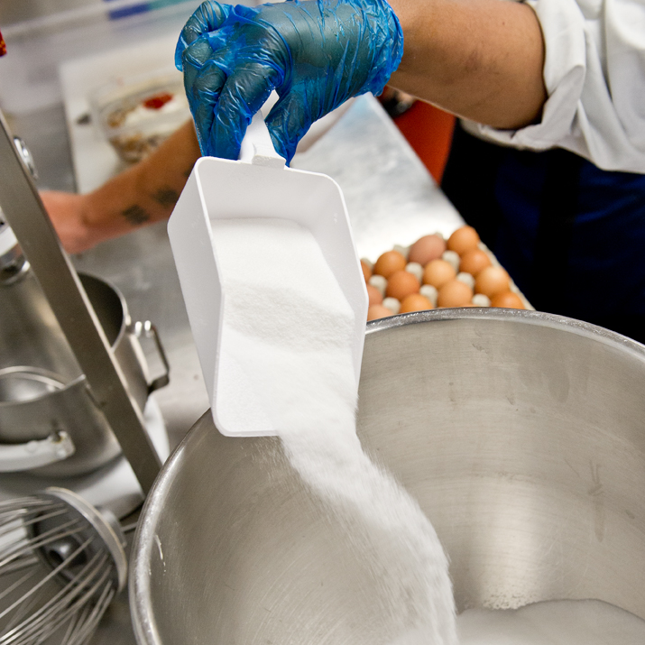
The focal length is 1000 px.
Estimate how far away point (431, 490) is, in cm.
91.7
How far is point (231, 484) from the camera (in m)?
0.81
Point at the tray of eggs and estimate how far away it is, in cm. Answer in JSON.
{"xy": [438, 276], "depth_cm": 127.1}
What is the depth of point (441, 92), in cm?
105.4
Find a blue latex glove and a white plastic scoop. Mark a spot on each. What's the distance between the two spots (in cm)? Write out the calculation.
Blue latex glove: pixel (284, 62), depth ~ 82.3 cm
White plastic scoop: pixel (251, 254), depth ~ 77.4 cm
Offset in the image plane ~ 17.0 cm
Depth offset = 82.3 - 77.4 = 4.9 cm
Total distance = sqrt(offset in the image plane**2 + depth offset**2) = sqrt(17.0**2 + 4.9**2) = 17.7 cm
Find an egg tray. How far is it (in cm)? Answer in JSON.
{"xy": [432, 291], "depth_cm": 127.7}
